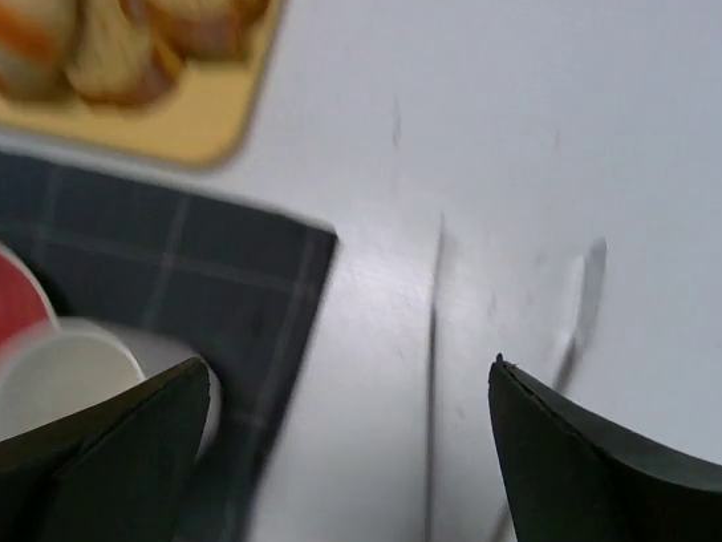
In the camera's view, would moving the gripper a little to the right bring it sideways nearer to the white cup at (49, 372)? No.
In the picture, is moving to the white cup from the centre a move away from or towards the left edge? Towards.
